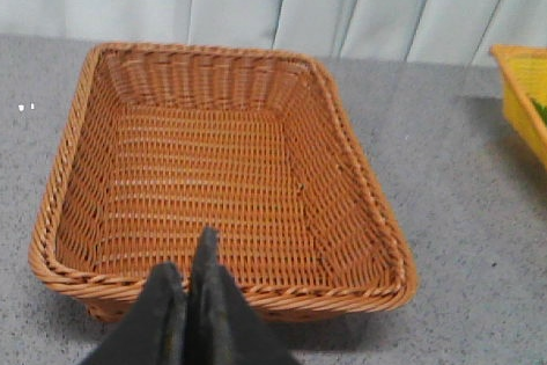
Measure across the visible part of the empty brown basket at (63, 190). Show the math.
Physical span ≈ 24.5 cm
Opposite edges: (47, 182), (377, 182)
Span in pixels = 377 - 47 = 330 px
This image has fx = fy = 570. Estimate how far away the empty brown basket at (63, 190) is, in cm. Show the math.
Distance from the camera = focal length × physical span / span in pixels = 570 × 24.5 / 330 = 42.3 cm
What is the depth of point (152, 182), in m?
0.496
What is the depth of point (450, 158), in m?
0.597
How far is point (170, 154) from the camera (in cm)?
53.5
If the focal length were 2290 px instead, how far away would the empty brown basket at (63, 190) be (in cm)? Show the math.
Distance from the camera = focal length × physical span / span in pixels = 2290 × 24.5 / 330 = 170.0 cm
